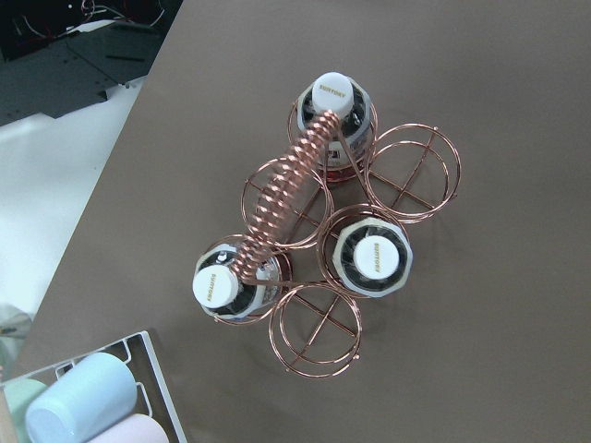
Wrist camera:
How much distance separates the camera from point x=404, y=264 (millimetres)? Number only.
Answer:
322
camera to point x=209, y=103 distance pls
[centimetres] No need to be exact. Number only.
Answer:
56
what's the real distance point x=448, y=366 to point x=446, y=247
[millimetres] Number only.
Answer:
132
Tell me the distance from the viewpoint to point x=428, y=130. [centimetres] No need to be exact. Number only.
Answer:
51
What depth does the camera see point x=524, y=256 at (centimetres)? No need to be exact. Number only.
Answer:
47
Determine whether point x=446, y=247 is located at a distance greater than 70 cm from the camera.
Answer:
No.
